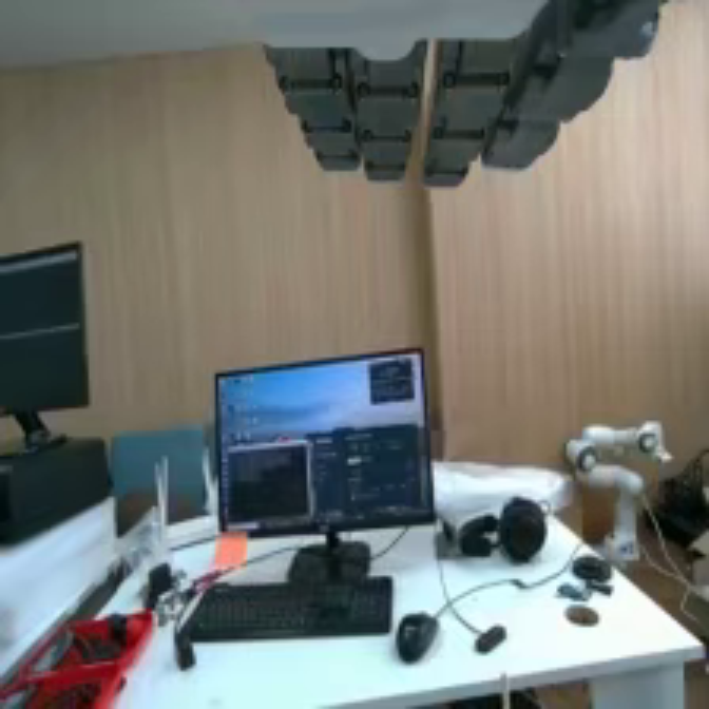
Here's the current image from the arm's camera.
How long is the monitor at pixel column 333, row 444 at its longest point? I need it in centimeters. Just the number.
54.0
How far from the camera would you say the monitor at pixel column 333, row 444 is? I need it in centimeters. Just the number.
109.0
